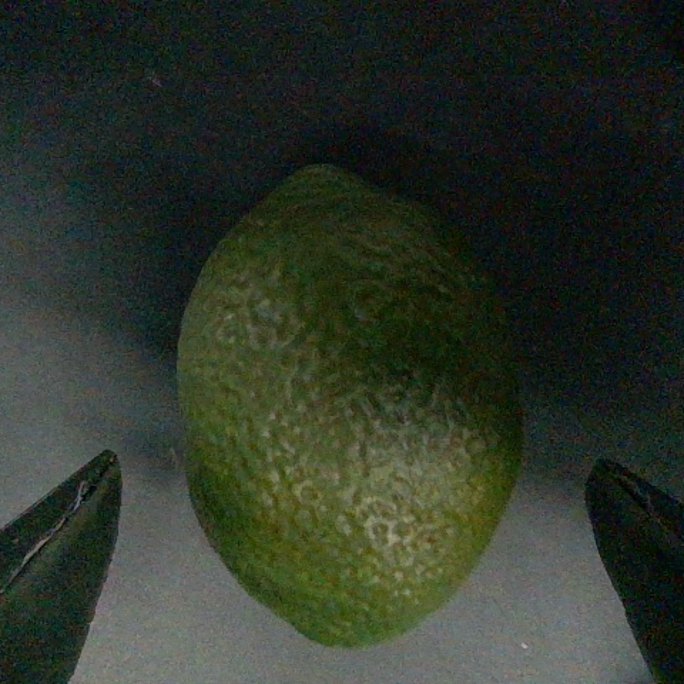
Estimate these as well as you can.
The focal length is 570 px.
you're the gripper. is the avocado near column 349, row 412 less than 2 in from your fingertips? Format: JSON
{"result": true}

